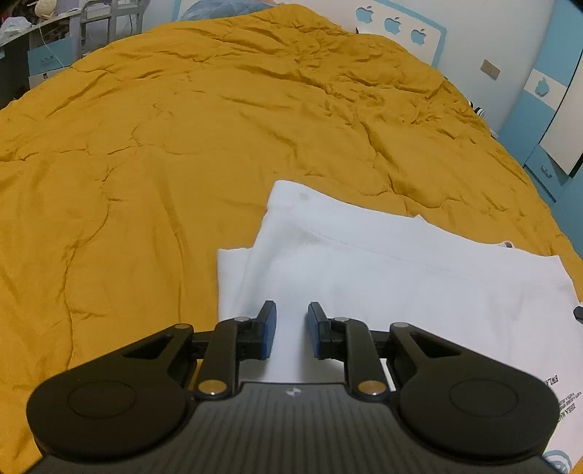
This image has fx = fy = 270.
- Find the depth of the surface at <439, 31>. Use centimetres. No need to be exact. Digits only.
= 110
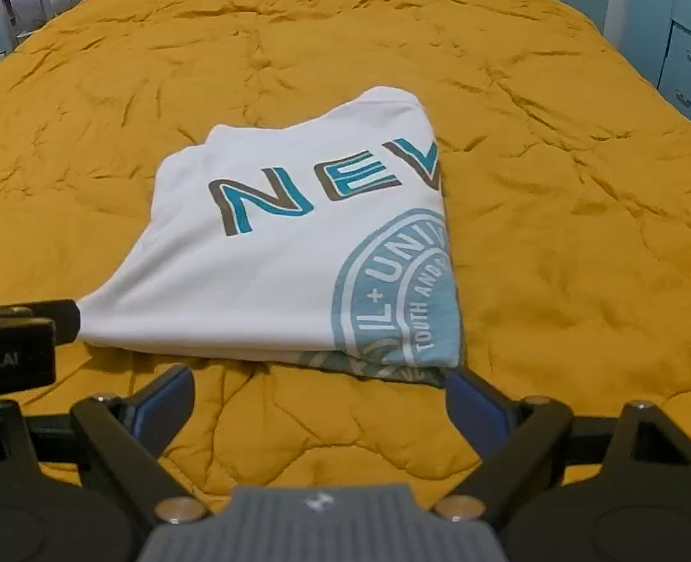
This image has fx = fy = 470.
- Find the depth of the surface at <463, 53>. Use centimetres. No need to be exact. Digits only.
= 73
